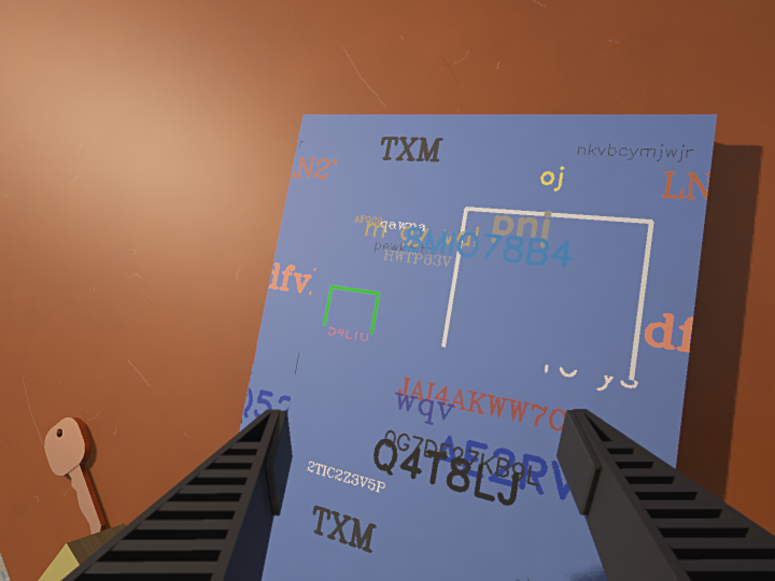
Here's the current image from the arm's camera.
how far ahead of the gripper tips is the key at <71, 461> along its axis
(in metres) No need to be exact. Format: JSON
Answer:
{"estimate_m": 0.08}
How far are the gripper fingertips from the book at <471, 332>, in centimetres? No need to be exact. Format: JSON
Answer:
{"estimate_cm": 5}
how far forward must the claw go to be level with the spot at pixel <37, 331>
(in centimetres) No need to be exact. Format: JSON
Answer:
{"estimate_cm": 13}
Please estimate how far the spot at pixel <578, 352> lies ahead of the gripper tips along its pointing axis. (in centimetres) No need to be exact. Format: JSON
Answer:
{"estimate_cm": 4}
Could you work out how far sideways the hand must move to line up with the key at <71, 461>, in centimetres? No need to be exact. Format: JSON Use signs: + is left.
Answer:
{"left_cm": 15}
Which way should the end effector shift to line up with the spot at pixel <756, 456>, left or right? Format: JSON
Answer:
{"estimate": "right"}
